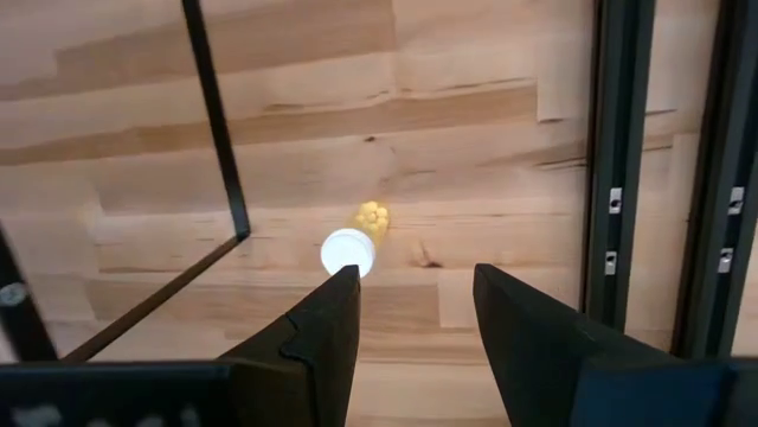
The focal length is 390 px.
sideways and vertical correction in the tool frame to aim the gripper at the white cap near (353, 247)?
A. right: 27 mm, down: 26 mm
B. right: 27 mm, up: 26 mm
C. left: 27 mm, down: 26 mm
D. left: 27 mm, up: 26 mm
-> C
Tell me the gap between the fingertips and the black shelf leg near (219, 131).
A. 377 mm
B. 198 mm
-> B
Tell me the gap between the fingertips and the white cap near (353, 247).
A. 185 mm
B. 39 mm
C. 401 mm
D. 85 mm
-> D
